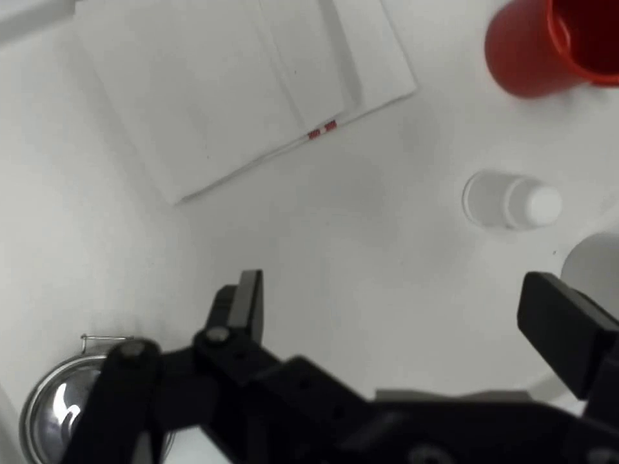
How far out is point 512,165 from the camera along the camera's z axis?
392 mm

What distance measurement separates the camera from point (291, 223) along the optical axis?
363mm

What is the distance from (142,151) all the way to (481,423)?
0.298m

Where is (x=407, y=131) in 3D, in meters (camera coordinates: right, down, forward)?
(0.076, -0.079, 0.373)

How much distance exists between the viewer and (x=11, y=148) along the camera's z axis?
1.061 ft

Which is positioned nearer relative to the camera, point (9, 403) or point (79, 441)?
point (79, 441)

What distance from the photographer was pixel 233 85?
331mm

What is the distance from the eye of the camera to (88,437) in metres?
0.085

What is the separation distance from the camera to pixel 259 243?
14.17 inches

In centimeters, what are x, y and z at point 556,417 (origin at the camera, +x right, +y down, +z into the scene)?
(4.7, 3.5, 9.1)

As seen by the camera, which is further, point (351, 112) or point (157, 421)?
point (351, 112)

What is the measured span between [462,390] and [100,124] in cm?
35.6

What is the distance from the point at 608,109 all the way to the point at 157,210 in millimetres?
378

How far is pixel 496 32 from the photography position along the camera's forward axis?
36.7 cm

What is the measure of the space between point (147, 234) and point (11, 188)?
9.6 centimetres

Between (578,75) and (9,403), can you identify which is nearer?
(578,75)

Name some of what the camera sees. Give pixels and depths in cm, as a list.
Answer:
- small white cup (510, 201): 33.7 cm
- lid (57, 412): 31.4 cm

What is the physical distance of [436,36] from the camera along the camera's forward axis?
370mm
